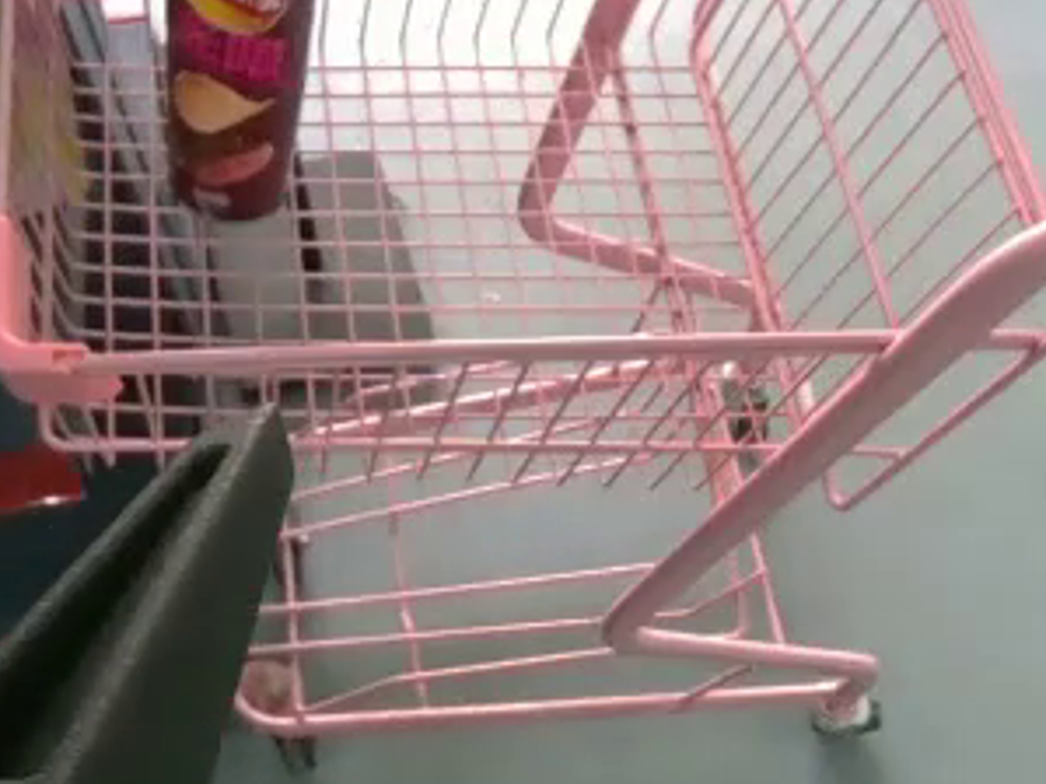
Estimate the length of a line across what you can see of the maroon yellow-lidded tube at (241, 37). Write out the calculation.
Actual size ≈ 6.3 cm
Edges: (170, 36), (310, 38)
Size in the image = sqrt((310 - 170)^2 + (38 - 36)^2) = 140 px
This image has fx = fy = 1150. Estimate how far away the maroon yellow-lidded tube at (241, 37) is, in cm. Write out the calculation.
Distance from the camera = focal length * actual size / size in the image = 1150 * 6.3 / 140 = 51.8 cm
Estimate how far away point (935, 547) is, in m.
1.331
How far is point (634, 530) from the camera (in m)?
1.279
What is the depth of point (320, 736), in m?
1.125
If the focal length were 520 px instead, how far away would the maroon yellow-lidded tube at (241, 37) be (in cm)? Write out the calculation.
Distance from the camera = focal length * actual size / size in the image = 520 * 6.3 / 140 = 23.4 cm
